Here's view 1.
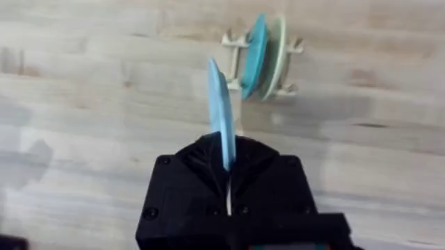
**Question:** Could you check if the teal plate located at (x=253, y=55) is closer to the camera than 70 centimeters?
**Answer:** yes

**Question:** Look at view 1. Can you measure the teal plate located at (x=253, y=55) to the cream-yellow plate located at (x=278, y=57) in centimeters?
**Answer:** 4.1

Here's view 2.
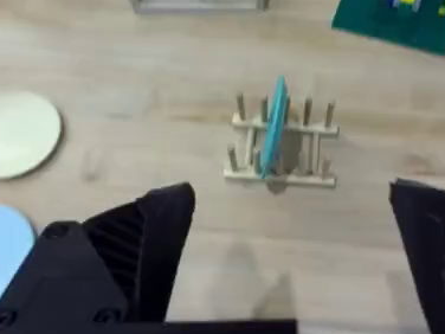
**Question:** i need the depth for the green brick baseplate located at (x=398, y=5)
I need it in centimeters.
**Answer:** 50.8

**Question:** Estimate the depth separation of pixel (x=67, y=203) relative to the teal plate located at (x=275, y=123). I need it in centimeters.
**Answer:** 11.2

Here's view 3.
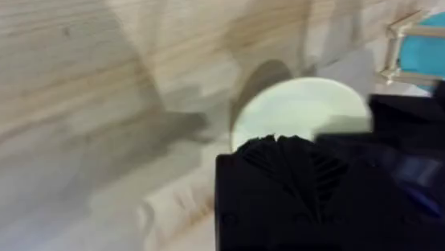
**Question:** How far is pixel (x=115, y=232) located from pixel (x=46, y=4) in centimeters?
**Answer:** 14.8

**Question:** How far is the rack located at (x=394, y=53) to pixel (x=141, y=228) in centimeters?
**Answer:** 42.1

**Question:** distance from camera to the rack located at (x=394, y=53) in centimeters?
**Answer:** 43.5

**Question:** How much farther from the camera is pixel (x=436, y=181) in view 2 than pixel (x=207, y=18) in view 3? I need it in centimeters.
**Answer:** 28.6

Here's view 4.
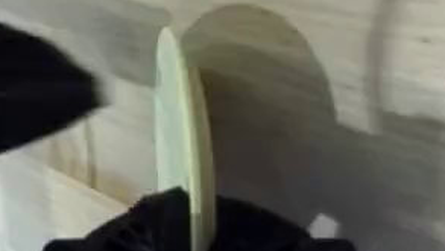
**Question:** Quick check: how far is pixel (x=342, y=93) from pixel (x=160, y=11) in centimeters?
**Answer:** 9.1

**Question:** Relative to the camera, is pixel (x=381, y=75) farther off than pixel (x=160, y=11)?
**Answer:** no

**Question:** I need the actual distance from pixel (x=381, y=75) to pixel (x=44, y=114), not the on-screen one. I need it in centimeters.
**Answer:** 12.3

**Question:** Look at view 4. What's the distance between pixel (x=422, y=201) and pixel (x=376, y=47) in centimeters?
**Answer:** 5.8

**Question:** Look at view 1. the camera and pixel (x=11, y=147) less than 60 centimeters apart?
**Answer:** yes

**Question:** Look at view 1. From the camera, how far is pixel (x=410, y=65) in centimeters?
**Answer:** 39.3

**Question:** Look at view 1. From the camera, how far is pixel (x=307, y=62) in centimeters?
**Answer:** 40.7

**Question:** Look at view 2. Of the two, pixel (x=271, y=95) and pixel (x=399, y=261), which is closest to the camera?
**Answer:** pixel (x=399, y=261)

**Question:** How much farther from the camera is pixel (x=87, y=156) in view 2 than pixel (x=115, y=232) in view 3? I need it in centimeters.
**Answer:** 34.2

